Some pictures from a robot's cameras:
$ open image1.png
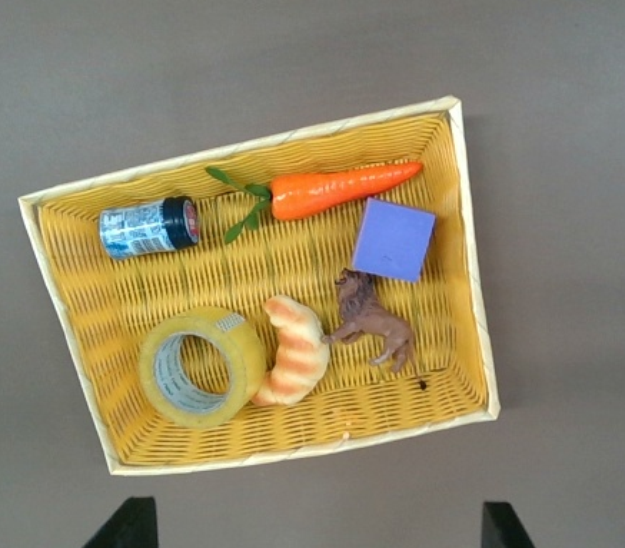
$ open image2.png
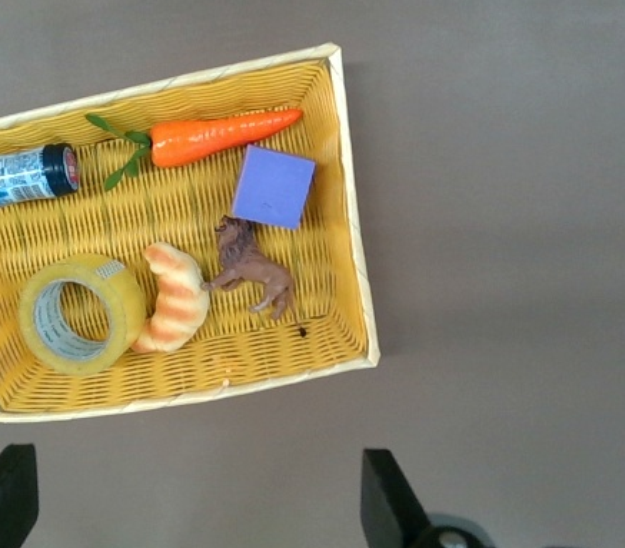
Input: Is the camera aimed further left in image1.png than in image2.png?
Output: yes
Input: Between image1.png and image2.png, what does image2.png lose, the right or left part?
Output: left
